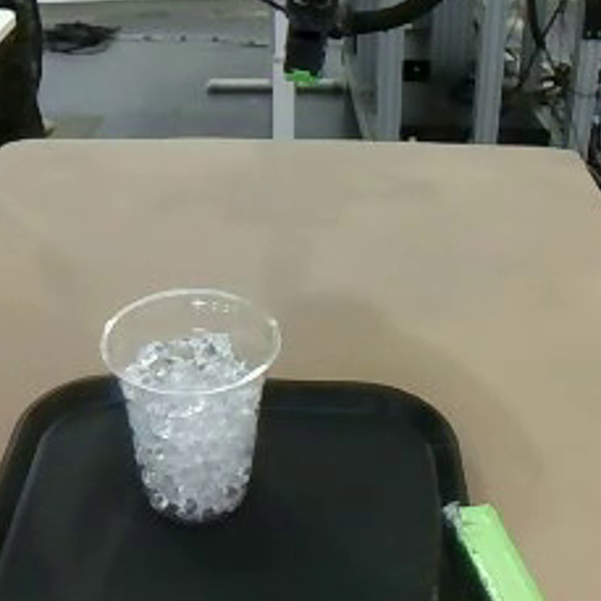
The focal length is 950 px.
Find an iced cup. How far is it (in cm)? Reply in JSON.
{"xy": [190, 405], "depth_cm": 45.9}
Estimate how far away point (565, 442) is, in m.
0.561
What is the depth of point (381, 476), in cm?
54.0
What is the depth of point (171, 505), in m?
0.511
